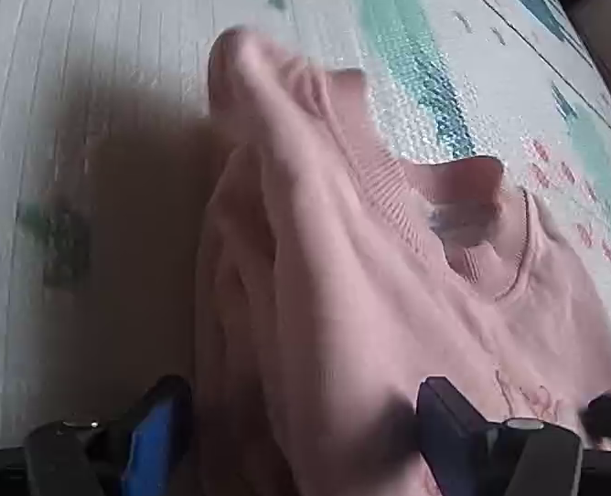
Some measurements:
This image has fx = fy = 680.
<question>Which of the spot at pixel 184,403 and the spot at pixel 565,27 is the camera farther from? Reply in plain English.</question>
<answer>The spot at pixel 565,27, by depth.</answer>
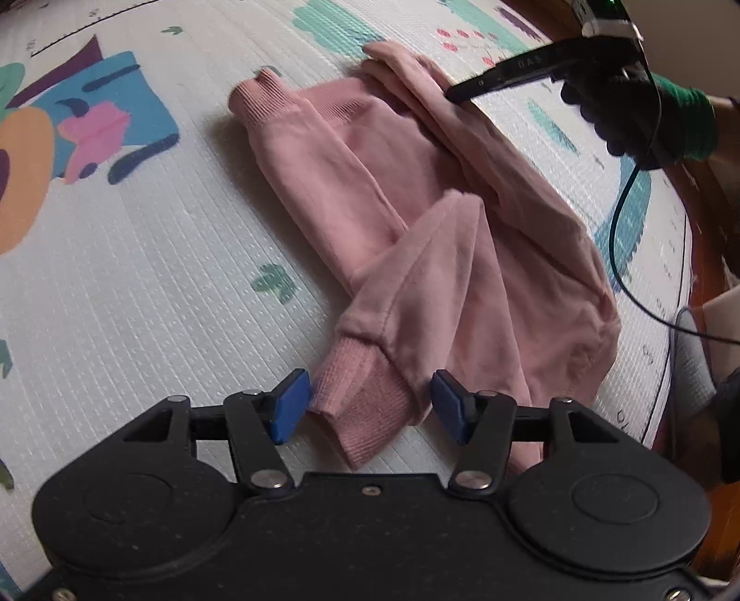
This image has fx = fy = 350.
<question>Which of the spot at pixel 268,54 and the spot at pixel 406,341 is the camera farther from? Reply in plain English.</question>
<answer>The spot at pixel 268,54, by depth.</answer>
